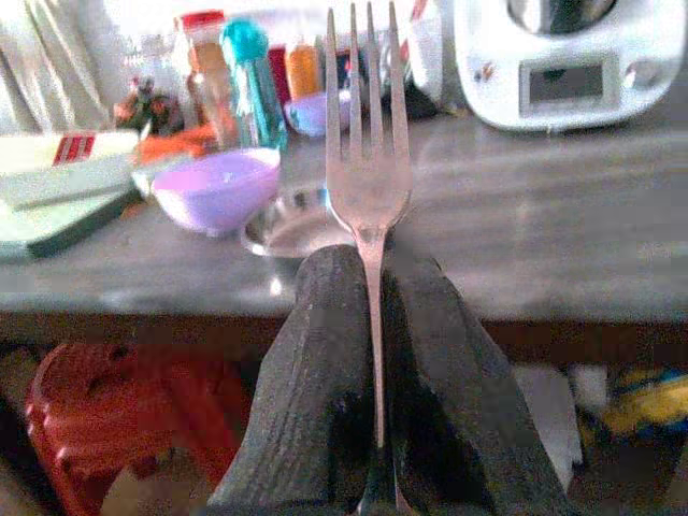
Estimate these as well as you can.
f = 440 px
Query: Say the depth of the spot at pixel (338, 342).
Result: The estimated depth of the spot at pixel (338, 342) from the camera is 65 millimetres.
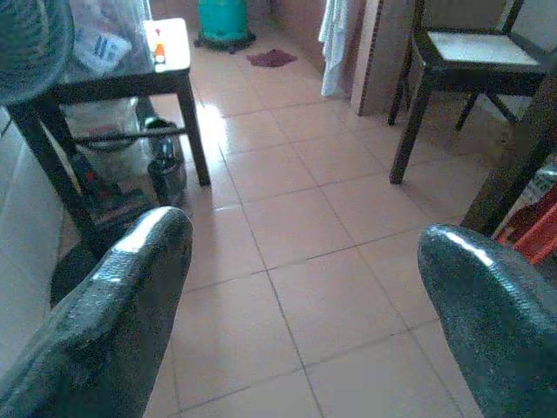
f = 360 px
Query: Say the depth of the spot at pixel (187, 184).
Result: The estimated depth of the spot at pixel (187, 184) from the camera is 1243 millimetres.
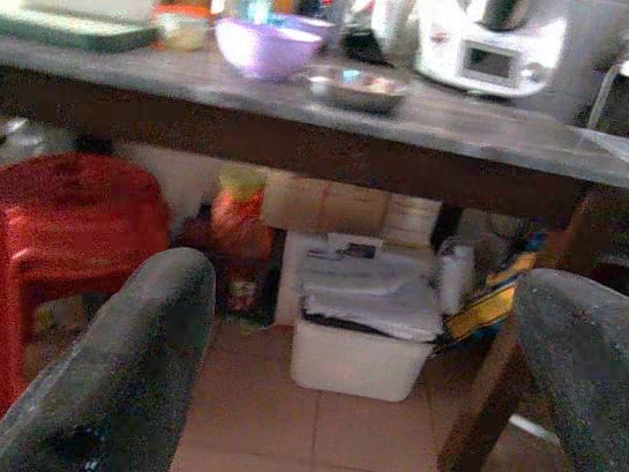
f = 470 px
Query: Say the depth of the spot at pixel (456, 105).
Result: The estimated depth of the spot at pixel (456, 105) from the camera is 780 millimetres.
